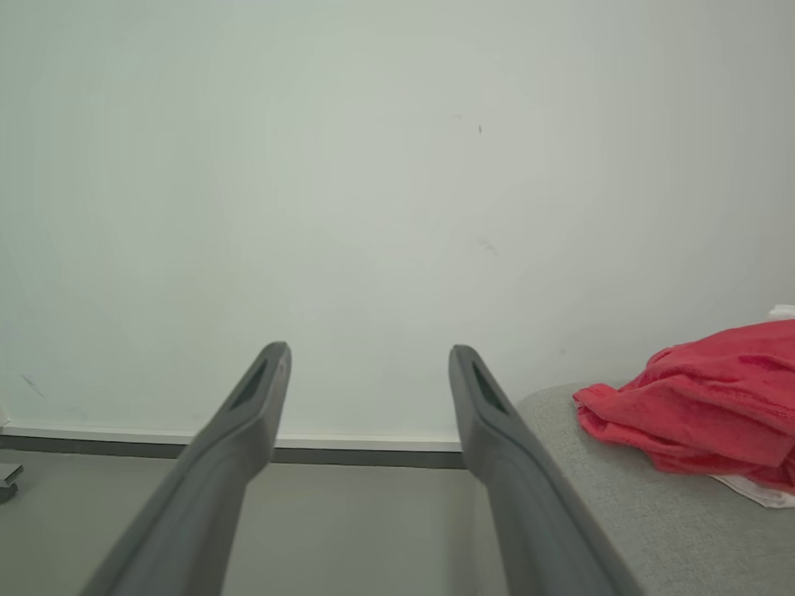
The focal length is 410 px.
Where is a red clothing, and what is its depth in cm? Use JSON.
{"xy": [742, 402], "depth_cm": 23.0}
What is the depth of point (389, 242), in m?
0.615
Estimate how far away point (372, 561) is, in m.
0.622
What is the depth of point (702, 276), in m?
0.587
